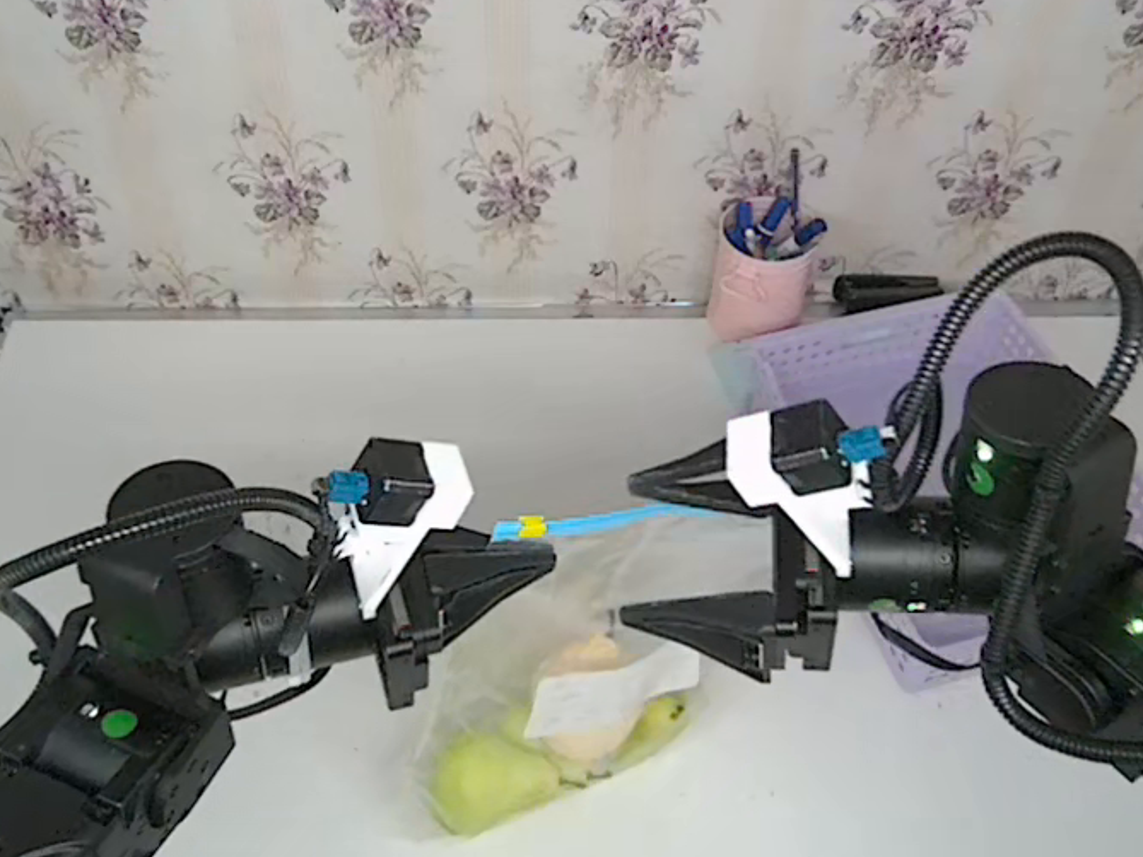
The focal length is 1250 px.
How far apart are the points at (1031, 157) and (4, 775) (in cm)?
101.0
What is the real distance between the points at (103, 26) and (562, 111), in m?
0.393
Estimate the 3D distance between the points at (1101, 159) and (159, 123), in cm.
86.0
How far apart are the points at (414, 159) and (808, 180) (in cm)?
36.9
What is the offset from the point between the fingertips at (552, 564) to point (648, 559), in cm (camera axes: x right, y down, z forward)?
5.4, 0.1, 3.9
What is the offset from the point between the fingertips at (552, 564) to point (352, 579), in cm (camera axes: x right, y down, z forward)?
-9.8, 0.2, -4.9
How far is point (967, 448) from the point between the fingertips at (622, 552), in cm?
17.4
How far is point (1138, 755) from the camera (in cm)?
52.2
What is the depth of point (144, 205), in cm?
117.0
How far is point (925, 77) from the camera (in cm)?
109.7
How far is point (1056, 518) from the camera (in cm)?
51.2
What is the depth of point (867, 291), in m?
1.247
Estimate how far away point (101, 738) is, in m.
0.546
